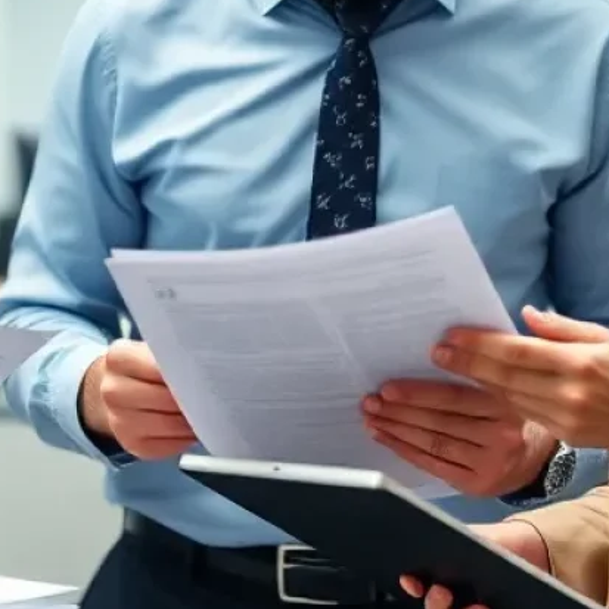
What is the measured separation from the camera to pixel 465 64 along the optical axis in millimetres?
1755

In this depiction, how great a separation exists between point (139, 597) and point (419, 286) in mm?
557

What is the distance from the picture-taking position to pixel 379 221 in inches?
67.6

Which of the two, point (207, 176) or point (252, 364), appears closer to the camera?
point (252, 364)

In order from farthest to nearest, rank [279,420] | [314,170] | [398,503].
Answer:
1. [314,170]
2. [279,420]
3. [398,503]

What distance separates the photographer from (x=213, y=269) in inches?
51.2

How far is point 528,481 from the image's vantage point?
5.22 ft

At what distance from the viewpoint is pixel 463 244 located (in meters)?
1.25

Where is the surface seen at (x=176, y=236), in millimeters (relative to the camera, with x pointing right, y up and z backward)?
(-112, 59, -1776)

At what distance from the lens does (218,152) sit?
69.1 inches

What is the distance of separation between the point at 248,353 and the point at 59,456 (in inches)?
121

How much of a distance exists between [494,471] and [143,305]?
0.31m

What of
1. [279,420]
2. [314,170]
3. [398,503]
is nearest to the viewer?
[398,503]

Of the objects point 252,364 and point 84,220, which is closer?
point 252,364

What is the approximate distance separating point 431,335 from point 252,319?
117mm

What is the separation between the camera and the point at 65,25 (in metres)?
6.39

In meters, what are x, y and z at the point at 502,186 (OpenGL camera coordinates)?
(0.16, 0.10, -1.71)

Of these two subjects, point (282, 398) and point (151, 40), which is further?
point (151, 40)

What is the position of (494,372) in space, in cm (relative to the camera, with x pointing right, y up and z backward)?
(12, -4, -133)

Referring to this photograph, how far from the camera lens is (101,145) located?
181cm

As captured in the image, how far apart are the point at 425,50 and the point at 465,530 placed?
63 cm

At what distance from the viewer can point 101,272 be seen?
181 cm

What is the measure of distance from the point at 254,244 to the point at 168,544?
0.26 m
